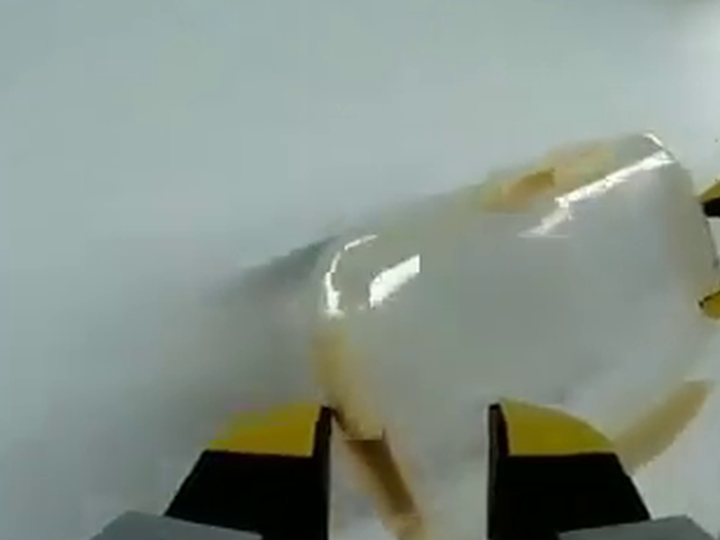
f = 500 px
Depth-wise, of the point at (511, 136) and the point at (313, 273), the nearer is the point at (313, 273).
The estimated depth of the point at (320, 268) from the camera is 19.9 cm.
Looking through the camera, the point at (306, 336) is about 19.4 cm away.
